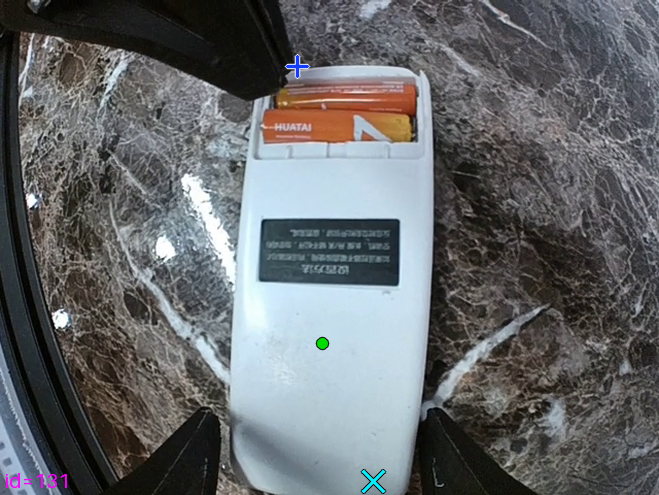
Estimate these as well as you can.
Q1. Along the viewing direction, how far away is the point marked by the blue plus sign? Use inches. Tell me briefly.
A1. 4.7 inches from the camera.

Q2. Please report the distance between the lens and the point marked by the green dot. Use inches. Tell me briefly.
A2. Around 3.5 inches.

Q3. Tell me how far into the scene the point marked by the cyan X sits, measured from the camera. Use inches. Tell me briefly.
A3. About 3.2 inches from the camera.

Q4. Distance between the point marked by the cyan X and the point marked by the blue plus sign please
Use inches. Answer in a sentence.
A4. It's about 5.4 inches.

